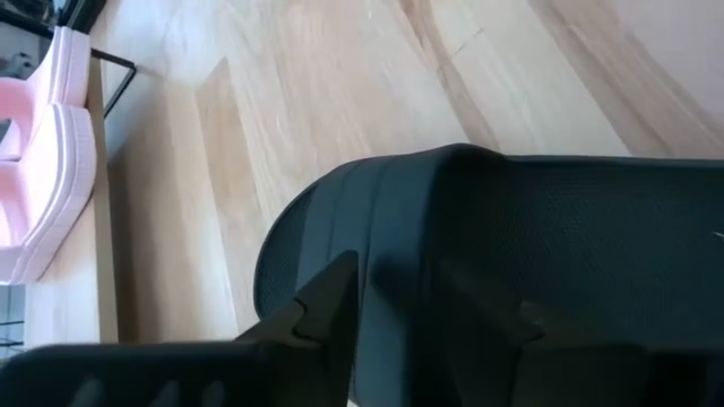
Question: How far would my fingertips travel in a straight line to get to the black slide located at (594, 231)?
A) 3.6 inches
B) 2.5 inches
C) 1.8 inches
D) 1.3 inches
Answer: B)

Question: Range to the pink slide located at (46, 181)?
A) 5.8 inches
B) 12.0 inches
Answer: B)

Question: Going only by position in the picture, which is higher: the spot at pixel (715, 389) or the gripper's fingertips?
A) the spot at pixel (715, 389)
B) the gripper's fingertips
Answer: B)

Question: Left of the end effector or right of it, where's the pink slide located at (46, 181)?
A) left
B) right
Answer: A)

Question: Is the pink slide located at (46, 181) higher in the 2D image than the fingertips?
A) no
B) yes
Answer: B)

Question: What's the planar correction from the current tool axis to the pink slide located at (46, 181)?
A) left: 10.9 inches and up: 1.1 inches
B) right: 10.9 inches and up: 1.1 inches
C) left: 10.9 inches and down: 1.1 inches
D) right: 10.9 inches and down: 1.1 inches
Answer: C)

